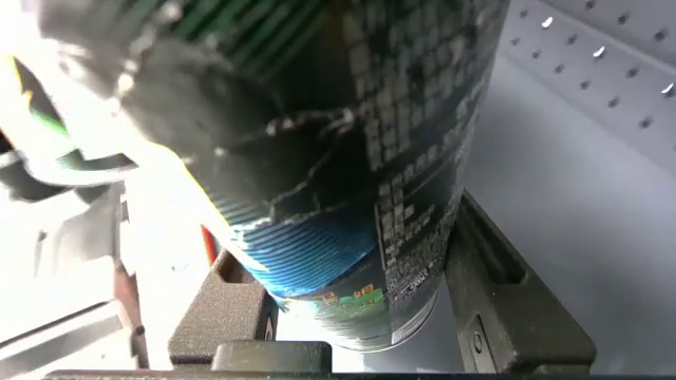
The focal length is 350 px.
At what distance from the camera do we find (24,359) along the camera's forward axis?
1.055 feet

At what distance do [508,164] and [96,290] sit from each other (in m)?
0.384

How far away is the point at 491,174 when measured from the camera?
24.6 cm

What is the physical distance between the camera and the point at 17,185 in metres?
0.389

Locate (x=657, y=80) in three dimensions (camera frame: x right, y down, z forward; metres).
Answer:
(0.199, -0.067, 0.213)

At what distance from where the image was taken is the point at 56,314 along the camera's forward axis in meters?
0.323

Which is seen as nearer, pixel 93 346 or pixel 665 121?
pixel 665 121

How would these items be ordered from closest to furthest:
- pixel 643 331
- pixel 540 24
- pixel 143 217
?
pixel 643 331 < pixel 540 24 < pixel 143 217

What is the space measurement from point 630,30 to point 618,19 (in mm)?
11

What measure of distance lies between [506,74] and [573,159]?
0.323ft

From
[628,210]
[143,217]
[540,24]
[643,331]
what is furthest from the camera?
[143,217]

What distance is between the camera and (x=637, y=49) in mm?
217

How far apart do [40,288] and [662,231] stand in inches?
20.32

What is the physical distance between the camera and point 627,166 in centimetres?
23.4

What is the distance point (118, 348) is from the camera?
0.321 metres

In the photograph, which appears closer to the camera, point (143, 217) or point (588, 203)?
point (588, 203)

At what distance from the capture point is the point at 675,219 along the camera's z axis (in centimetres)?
21.2

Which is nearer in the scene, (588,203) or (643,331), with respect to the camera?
(643,331)

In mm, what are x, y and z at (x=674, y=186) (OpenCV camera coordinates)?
(217, -2, 220)

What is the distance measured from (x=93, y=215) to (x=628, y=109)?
50.8cm

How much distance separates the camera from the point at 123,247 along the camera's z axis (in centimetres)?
37.1

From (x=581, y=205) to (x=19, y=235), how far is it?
1.785ft

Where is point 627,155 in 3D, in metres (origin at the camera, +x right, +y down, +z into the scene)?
(0.201, -0.023, 0.236)
